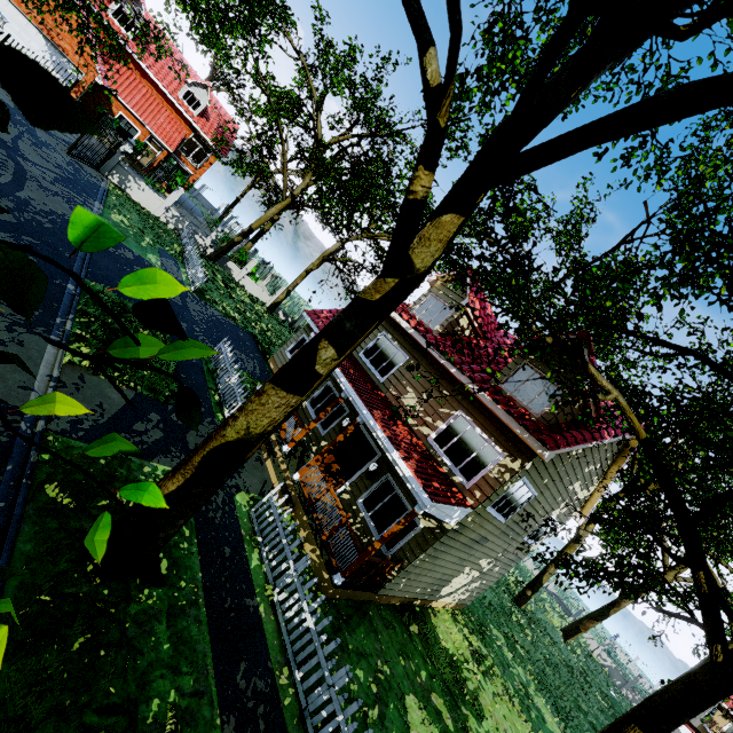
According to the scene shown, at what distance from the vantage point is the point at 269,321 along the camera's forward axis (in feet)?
89.3

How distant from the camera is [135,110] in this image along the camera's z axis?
28.8 meters

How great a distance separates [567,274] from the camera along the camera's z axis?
3328 centimetres

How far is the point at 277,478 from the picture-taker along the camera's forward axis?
10664 mm

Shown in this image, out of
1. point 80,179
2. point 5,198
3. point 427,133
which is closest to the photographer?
point 427,133

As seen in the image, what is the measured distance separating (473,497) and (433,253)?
6949mm

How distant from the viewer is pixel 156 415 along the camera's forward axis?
881 centimetres

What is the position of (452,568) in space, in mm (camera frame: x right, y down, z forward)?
(2772, 6481, 11750)

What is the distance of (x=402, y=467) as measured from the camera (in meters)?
9.13

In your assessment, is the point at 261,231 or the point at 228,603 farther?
the point at 261,231

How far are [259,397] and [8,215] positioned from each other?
10.6m

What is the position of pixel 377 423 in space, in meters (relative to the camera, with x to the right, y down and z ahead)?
(0.30, 1.58, 10.22)

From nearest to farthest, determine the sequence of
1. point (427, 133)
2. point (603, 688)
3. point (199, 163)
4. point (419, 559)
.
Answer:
point (427, 133) → point (419, 559) → point (603, 688) → point (199, 163)

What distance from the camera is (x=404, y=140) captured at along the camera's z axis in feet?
76.1

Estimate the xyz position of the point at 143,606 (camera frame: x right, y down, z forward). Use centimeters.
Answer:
(-326, 351, 536)

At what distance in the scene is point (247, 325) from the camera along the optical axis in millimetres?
21156

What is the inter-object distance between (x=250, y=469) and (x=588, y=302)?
1024cm

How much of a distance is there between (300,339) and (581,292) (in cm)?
1327

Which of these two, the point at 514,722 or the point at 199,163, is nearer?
the point at 514,722

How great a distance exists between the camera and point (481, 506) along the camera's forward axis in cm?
985

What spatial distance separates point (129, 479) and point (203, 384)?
5.36 meters

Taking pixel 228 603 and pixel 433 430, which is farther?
pixel 433 430

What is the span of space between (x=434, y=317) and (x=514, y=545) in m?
8.98
